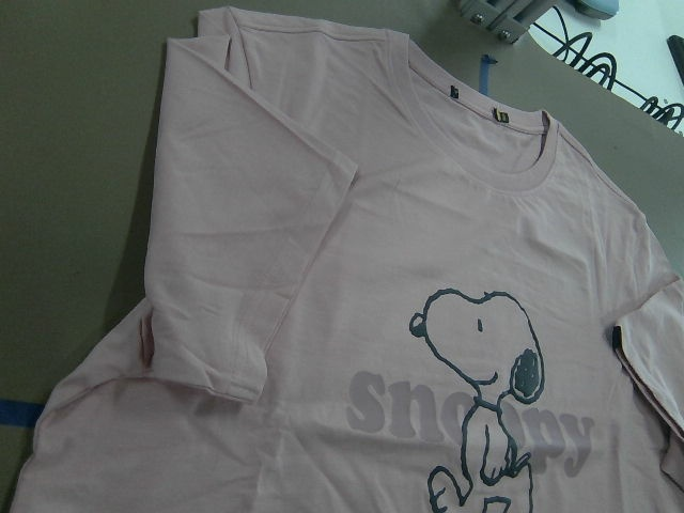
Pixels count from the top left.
how far is the spot at [491, 108] from the spot at [391, 152] in real life
(in metres) Leave out the unit.
=> 0.13
how far between the spot at [661, 95] and the spot at [601, 371]
(in metres) Leave out the unit.
=> 0.67
Next: the spot at [661, 95] or the spot at [391, 152], which is closer to the camera?
=> spot at [391, 152]
dist the spot at [40, 389] to the spot at [492, 487], in metres? Leave out the unit.
=> 0.27
Does the spot at [391, 83] appear deeper in the image than the spot at [492, 487]?
=> Yes
whats closer to the camera the spot at [601, 371] or the spot at [40, 389]
=> spot at [40, 389]
How far back from the lens is the spot at [491, 108], in metres? Leave out the unit.
=> 0.44
